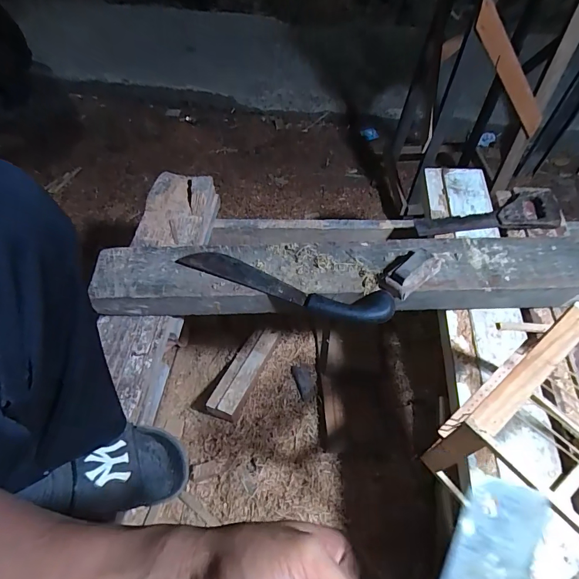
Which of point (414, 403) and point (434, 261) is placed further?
point (414, 403)

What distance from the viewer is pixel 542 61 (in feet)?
4.353

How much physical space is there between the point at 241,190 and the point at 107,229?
604 millimetres

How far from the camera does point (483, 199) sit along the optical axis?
2.905 ft

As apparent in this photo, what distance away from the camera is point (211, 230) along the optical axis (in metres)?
0.900

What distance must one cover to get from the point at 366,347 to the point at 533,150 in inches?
54.80

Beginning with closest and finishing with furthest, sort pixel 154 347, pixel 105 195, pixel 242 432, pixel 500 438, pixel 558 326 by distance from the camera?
pixel 558 326
pixel 500 438
pixel 154 347
pixel 242 432
pixel 105 195

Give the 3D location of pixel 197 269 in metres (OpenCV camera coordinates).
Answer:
(-0.159, -0.035, 0.659)

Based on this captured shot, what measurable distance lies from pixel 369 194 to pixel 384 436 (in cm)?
119.2

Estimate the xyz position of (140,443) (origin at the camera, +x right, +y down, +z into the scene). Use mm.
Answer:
(-216, 222, 550)

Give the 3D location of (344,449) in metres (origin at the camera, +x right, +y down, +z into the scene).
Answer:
(0.134, 0.390, 0.927)

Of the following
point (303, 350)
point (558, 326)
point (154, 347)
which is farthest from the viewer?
point (303, 350)

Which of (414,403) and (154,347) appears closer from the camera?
(154,347)

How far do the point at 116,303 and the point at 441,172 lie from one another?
0.792 meters

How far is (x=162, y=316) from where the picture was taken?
692 millimetres

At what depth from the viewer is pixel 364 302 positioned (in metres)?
0.628

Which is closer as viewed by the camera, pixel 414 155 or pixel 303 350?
pixel 303 350

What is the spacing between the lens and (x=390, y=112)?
7.548 ft

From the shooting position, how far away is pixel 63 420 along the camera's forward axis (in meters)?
0.403

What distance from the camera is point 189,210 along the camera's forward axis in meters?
0.836

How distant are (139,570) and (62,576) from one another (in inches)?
1.95

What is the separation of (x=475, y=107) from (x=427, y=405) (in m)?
1.794

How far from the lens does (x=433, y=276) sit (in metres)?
0.651
